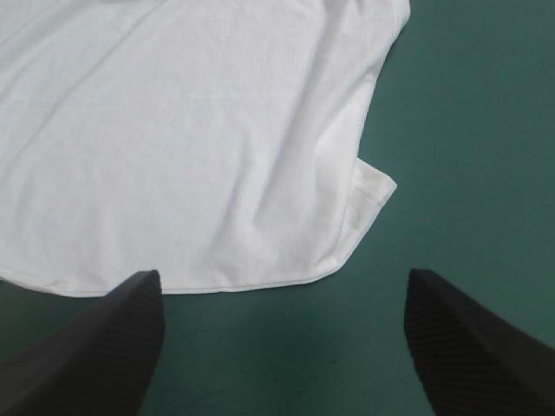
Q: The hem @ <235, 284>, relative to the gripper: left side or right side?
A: Easy: left.
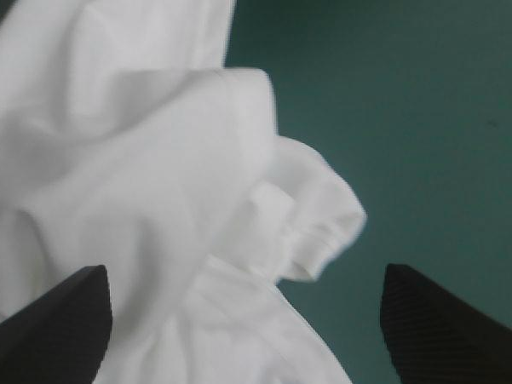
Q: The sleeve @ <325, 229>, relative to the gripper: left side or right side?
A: Easy: right.
